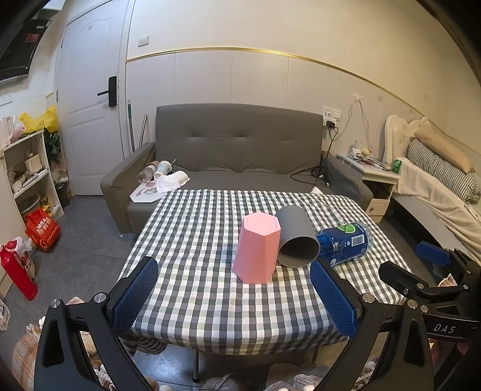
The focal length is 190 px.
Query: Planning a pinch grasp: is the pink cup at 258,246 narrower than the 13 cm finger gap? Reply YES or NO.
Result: YES
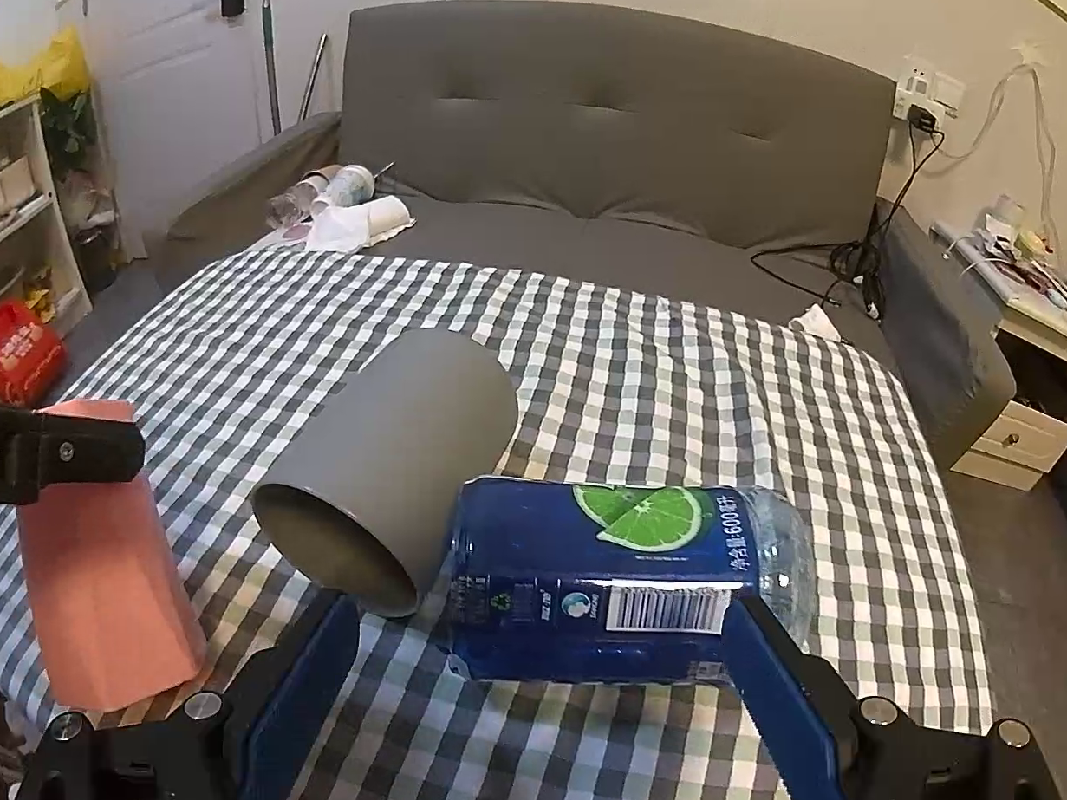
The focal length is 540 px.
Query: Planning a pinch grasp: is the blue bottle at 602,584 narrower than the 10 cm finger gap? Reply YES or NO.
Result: YES
